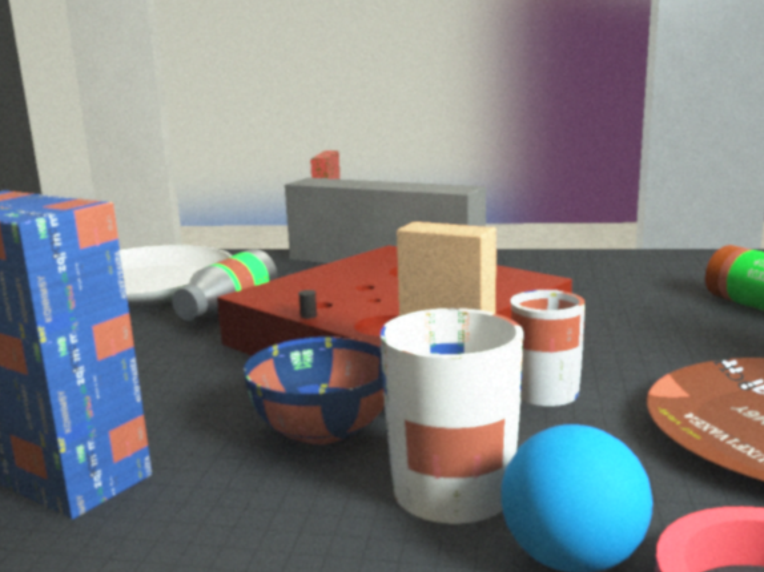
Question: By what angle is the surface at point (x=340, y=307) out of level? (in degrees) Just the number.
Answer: 0

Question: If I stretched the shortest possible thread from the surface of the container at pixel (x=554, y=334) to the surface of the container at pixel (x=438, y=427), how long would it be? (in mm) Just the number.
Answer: 90

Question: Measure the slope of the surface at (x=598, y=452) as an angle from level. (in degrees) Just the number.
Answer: 24

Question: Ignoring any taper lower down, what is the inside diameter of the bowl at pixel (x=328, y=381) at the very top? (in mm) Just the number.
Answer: 93

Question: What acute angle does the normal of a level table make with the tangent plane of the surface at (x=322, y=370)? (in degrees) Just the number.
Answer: 24

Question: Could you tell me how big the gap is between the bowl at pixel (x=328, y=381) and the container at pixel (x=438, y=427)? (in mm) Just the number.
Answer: 27

